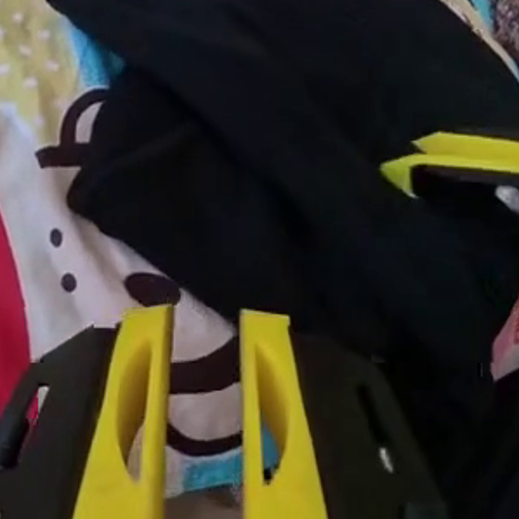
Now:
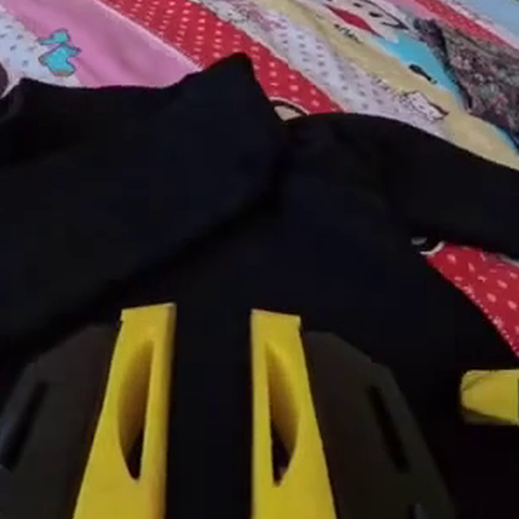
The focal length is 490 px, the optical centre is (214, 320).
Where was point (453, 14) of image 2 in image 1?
out of view
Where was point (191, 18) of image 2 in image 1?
out of view
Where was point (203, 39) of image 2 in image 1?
out of view
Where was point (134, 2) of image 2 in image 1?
out of view
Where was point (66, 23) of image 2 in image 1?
out of view
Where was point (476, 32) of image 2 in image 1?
out of view
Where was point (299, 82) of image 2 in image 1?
out of view
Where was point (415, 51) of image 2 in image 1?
out of view
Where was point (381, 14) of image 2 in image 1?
out of view
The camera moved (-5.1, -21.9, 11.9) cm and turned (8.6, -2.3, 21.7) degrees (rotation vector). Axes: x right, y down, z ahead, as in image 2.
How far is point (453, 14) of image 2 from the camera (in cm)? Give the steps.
Same point in image 1: out of view, so can't triangulate
Depth by eye ≈ 87.2 cm
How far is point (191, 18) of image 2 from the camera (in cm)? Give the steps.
Same point in image 1: out of view, so can't triangulate
Depth by eye ≈ 56.2 cm
